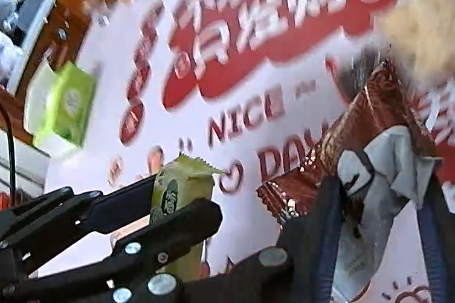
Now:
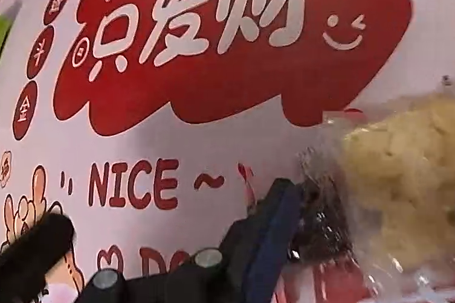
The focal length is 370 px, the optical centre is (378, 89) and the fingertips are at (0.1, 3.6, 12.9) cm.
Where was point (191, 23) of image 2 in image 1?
[271, 17]
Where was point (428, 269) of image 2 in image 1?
[453, 78]
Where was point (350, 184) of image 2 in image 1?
[395, 47]
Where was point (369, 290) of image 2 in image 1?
[421, 103]
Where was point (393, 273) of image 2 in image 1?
[432, 87]
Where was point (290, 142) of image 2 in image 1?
[354, 45]
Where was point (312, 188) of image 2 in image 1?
[372, 57]
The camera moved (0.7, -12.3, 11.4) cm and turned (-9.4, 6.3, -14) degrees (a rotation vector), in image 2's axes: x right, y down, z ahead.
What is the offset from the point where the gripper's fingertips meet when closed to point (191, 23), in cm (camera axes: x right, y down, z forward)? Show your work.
In image 1: (271, 17)
Lens distortion: large, but it mostly cancels out here
Corrected for the turn = (271, 17) rotated by (9.4, -6.3, 14) degrees = (249, -84)
Disparity in y = -84 - 23 = -107 px
Pixels from centre = -84 - 89 = -173 px
Depth = (focal length · move down - pixels from centre · move ahead) / disparity = (370 · (-12.3) - (-173) · 11.4) / (-107) = (-4551 - (-1972.2)) / (-107) = -2578.8 / (-107) = 24.1 cm
Right of the camera ≈ -13.6 cm
Down from the camera ≈ -4.8 cm
Offset = (right, down, depth) - fingertips = (-13.6, -4.8, 24.1) - (0.1, 3.6, 12.9) = (-13.7, -8.4, 11.2) cm
Between the fingers? no
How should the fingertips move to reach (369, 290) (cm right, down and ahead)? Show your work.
In image 1: (421, 103)
Lens distortion: too large to triangulate
Depth by eye ≈ 15.5 cm
Right of the camera ≈ -0.4 cm
Down from the camera ≈ 9.4 cm
Offset = (right, down, depth) - fingertips = (-0.4, 9.4, 15.5) - (0.1, 3.6, 12.9) = (-0.5, 5.8, 2.6) cm
Between the fingers? no
